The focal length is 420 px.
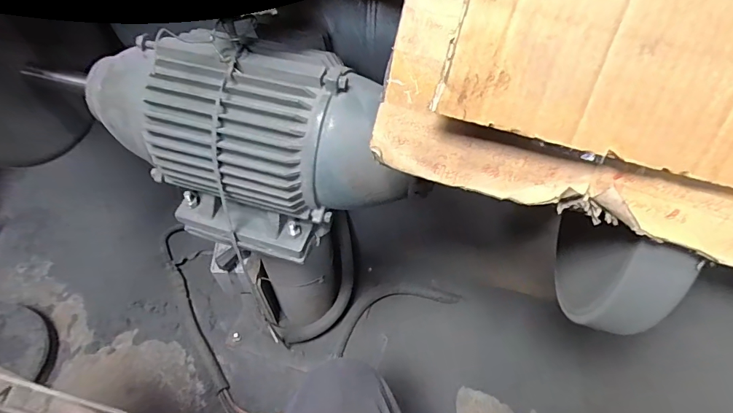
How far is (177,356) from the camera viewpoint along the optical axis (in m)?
1.011

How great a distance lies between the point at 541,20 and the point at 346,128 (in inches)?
9.06

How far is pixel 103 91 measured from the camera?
21.50 inches

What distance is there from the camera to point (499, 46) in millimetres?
303

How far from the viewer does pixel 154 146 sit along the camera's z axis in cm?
51.1

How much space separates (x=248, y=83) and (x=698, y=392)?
1.135m

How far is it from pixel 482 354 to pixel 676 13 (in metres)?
0.839

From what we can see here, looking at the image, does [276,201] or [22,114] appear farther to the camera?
[22,114]

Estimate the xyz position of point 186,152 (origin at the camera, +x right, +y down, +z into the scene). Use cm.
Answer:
(-21.3, -6.3, 50.0)

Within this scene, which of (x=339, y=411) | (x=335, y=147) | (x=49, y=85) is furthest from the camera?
(x=49, y=85)

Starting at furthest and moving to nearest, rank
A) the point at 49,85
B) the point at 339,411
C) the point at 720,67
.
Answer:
the point at 49,85, the point at 339,411, the point at 720,67

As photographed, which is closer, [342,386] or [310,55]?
[310,55]

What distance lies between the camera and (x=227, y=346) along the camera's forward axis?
101.1 cm

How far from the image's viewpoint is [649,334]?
98.6 cm

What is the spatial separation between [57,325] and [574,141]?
49.69 inches

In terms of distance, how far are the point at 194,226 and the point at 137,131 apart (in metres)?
0.152

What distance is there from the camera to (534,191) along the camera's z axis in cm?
35.1

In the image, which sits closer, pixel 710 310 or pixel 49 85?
pixel 49 85

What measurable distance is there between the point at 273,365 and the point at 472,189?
78.4 cm

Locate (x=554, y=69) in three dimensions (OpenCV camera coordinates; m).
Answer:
(0.133, -0.097, 0.300)

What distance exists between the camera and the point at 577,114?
0.307m

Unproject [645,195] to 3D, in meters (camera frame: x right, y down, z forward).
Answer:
(0.221, -0.009, 0.335)

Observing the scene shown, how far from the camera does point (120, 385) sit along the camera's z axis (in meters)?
0.949
